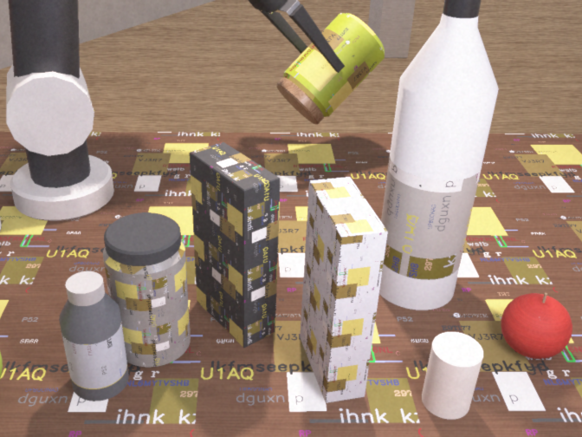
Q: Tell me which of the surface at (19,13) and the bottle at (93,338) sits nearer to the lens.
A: The bottle at (93,338) is nearer.
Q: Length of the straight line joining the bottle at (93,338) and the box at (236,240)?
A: My estimate is 14.6 cm.
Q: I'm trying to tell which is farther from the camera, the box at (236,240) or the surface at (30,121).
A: The more distant is the surface at (30,121).
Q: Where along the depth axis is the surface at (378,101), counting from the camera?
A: That's 283.6 cm.
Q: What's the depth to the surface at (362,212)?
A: I'd say 50.7 cm.
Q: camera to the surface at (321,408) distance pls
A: The surface at (321,408) sits about 56.7 cm away.
